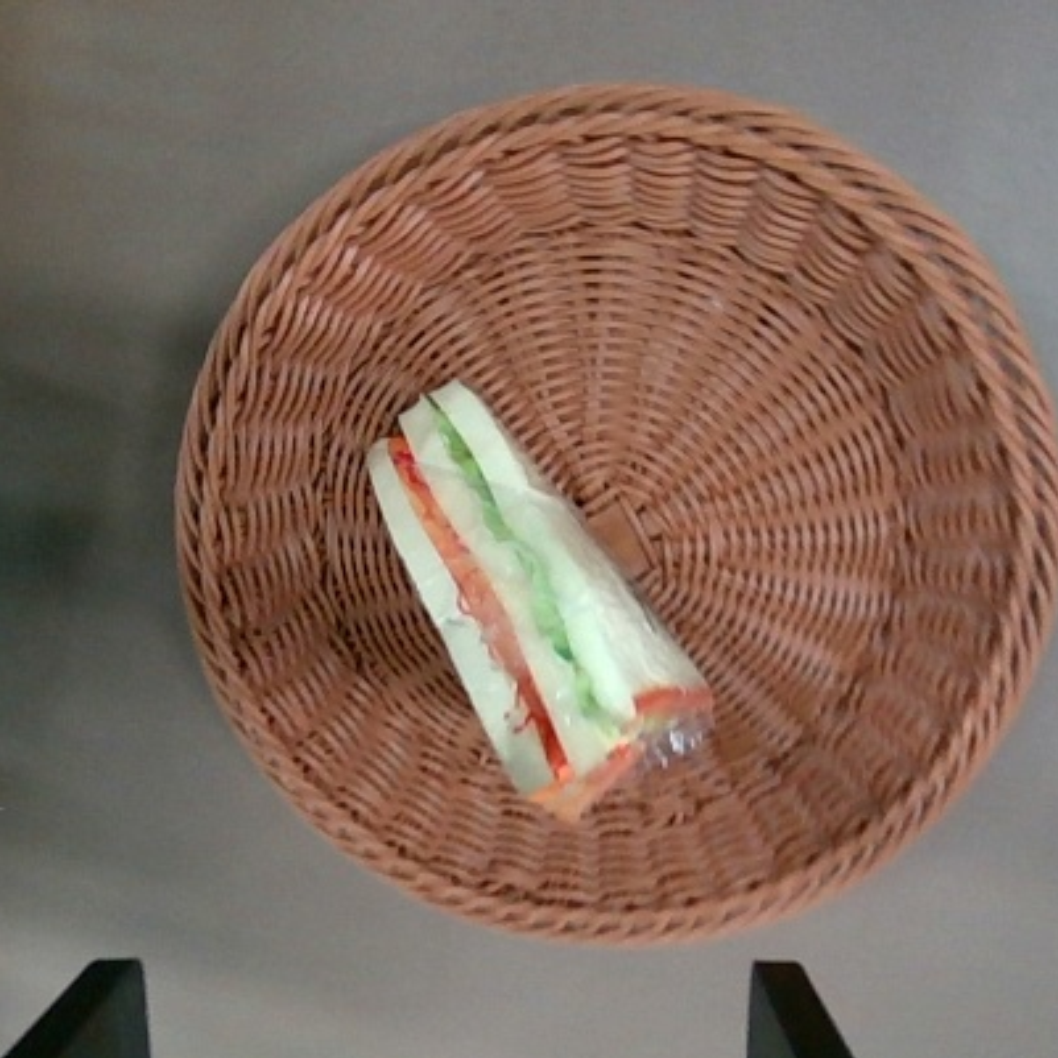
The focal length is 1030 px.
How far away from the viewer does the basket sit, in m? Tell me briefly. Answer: The basket lies at roughly 0.349 m from the camera.
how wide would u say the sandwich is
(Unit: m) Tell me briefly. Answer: From the image, the width of the sandwich is estimated at 0.057 m.
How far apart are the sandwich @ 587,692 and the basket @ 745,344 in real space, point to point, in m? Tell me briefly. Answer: The vector from the sandwich @ 587,692 to the basket @ 745,344 has a length of 0.142 m.
